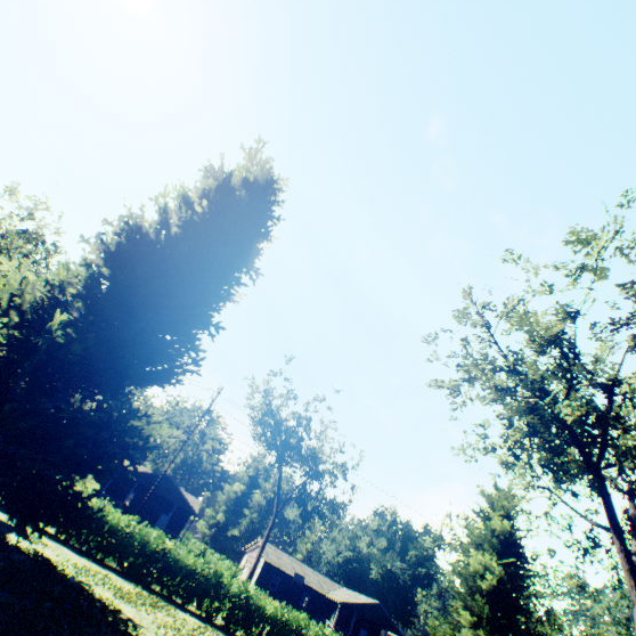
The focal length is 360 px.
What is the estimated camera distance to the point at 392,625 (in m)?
47.3

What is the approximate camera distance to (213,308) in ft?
54.7

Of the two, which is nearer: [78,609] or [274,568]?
[78,609]

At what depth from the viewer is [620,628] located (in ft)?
230

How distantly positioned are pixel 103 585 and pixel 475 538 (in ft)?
80.6

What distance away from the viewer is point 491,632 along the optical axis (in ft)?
75.6

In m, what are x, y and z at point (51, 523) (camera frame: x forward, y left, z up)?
(10.94, 8.29, -6.40)

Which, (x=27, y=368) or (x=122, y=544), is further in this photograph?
(x=122, y=544)

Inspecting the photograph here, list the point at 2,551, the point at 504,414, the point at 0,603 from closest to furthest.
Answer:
the point at 0,603
the point at 2,551
the point at 504,414

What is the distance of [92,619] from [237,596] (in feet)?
37.4

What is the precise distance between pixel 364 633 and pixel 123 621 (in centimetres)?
5436

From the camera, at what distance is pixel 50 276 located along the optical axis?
12.5 metres

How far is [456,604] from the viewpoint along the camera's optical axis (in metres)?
26.0

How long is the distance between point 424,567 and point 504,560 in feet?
161

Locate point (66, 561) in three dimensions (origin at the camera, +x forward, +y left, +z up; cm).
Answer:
(1365, 979, -947)

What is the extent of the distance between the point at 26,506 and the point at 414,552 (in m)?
70.0

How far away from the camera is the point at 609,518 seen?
15.9 m

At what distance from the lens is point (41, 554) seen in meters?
12.6

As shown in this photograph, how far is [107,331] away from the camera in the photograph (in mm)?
12674

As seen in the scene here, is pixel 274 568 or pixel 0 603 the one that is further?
pixel 274 568

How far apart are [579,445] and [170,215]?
2276 cm

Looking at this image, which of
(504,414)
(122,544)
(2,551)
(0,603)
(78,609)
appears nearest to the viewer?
(0,603)

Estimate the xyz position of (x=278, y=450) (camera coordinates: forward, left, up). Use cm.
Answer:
(3918, 433, -1450)
